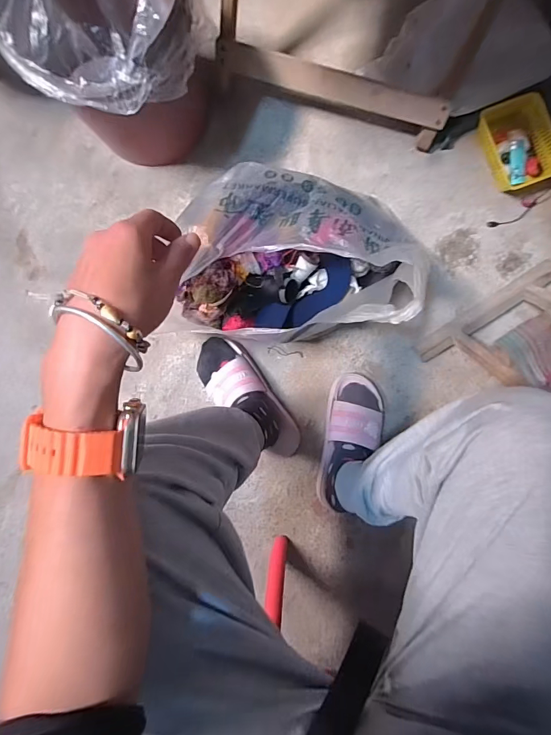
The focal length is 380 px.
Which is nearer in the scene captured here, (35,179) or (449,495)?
(449,495)

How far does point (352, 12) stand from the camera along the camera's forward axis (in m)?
0.672

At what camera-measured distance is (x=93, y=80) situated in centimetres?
46.4

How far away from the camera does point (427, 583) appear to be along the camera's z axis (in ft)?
1.277

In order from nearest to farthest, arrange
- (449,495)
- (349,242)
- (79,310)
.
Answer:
(79,310), (449,495), (349,242)

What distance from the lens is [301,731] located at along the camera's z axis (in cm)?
36.4

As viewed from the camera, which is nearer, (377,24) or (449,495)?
(449,495)

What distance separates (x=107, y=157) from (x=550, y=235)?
866 millimetres

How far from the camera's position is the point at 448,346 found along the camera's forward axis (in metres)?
0.694

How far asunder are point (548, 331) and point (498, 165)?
435mm

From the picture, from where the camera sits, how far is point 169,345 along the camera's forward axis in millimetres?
723

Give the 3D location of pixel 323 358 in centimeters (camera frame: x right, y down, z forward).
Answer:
(9.3, -2.2, 72.4)

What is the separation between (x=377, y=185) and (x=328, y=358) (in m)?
0.345

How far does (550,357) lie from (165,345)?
597mm

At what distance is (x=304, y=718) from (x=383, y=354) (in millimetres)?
513

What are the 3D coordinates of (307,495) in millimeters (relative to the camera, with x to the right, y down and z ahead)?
(61, 232, 738)

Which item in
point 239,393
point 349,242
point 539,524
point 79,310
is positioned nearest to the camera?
point 79,310

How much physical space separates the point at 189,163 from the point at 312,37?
0.346m

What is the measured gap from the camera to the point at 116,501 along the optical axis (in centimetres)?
24.0

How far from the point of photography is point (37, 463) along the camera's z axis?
22.2 centimetres

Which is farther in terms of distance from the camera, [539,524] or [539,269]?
[539,269]

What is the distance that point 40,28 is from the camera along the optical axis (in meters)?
0.481

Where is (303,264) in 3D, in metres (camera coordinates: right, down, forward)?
(0.049, -0.180, 0.640)
